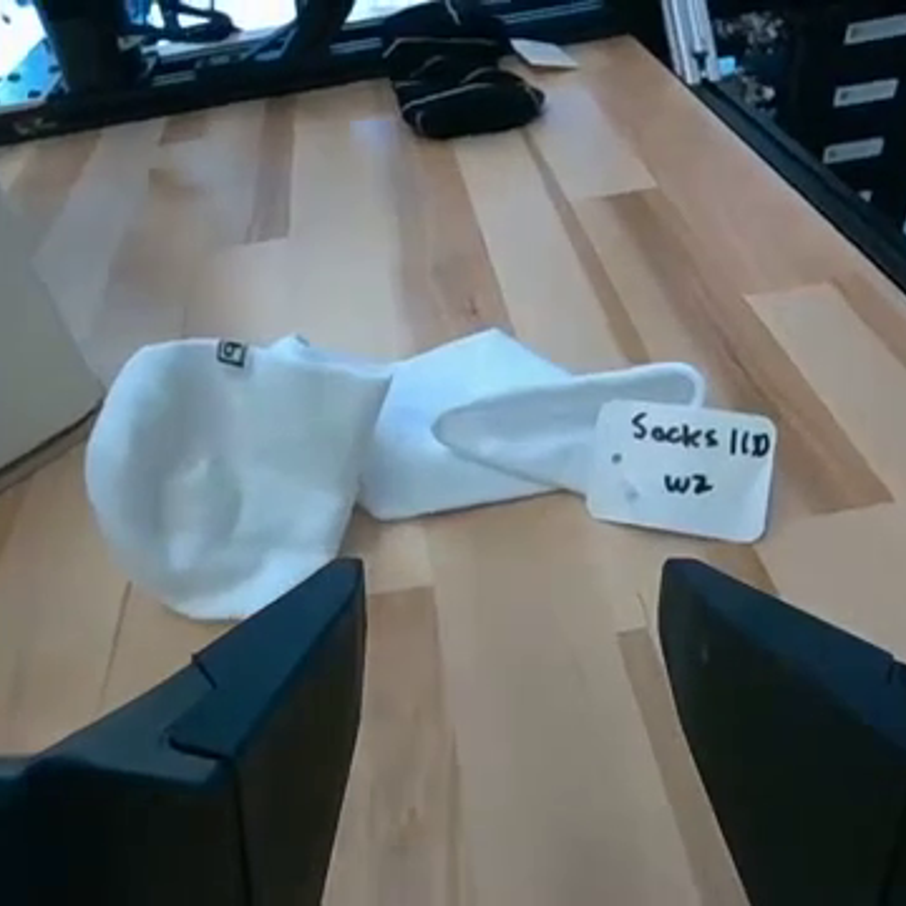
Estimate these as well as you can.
Explaining to a person looking back at the camera: is the white sock at <255, 479> on their left or right relative to the handwritten tag at <688, 471>? right
From the camera's view, the handwritten tag at <688, 471> is not on which side of the white sock at <255, 479>: right or left? left
